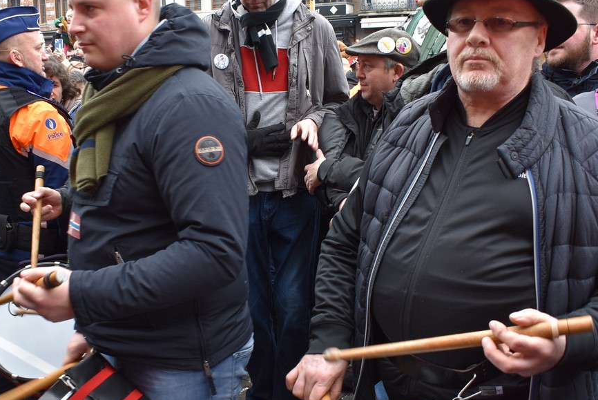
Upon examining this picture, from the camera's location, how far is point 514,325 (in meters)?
2.15

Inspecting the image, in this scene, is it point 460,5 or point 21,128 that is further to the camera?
point 21,128

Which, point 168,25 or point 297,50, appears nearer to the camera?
point 168,25

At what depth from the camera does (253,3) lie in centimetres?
406

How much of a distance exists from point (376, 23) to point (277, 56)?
34.5 m

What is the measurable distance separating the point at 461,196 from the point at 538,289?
360 millimetres

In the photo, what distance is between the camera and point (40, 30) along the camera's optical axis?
4.05m

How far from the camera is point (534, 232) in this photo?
7.03ft

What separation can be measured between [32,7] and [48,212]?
149 cm

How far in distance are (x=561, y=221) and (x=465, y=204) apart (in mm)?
282

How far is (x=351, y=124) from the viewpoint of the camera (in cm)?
416

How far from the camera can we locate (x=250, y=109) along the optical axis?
4111mm

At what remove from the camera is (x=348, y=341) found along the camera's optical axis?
8.03 ft

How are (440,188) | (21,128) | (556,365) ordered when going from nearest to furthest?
(556,365)
(440,188)
(21,128)

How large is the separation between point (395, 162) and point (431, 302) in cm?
52

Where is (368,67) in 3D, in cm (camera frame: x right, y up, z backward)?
(40, 77, -431)

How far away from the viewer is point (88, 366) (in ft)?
7.54

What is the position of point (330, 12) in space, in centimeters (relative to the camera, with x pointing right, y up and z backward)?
(161, 968, -3825)

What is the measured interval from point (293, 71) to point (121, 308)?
228cm

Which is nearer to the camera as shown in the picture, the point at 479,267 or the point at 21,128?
the point at 479,267

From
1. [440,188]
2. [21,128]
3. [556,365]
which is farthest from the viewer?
[21,128]

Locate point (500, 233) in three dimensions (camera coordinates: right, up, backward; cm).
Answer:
(60, -10, -220)

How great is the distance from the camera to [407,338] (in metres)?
2.28
